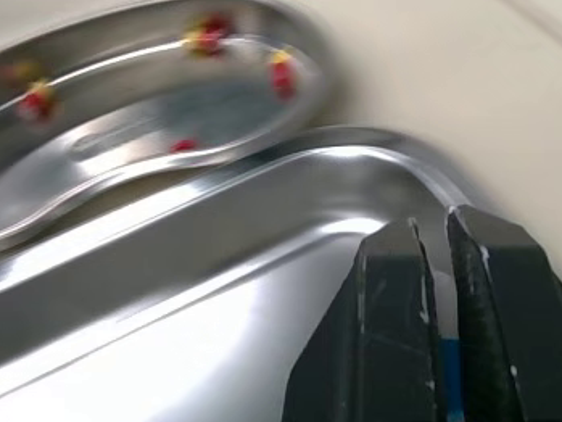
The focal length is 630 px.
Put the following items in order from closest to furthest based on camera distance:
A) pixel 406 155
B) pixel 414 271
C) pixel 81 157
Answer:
1. pixel 414 271
2. pixel 406 155
3. pixel 81 157

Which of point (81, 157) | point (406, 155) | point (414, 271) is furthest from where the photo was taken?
point (81, 157)

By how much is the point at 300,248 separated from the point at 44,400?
92mm

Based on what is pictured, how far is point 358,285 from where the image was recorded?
0.246 feet

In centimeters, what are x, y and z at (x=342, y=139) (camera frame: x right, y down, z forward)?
(2.1, -2.5, 21.9)

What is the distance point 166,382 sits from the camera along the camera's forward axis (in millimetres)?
201

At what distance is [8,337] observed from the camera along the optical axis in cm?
21.6

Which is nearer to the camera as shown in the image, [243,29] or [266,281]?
[266,281]

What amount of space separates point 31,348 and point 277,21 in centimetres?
16.6

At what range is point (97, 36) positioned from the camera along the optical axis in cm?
30.7

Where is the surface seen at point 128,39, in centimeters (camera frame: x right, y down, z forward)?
(-7.2, -8.2, 31.0)

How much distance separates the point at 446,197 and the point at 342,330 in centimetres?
13.4

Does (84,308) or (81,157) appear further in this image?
(81,157)

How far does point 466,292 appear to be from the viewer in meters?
0.077

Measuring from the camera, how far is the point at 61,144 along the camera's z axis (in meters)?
0.290

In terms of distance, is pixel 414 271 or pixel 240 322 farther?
pixel 240 322

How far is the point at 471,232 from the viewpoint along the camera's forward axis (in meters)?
0.080

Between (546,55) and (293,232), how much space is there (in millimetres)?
141

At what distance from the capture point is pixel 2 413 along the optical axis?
0.207 metres

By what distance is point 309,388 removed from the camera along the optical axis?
2.59 inches

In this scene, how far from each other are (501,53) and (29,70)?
0.215 m

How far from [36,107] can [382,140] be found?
172mm

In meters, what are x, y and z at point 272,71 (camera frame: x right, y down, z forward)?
(-0.003, -0.062, 0.282)
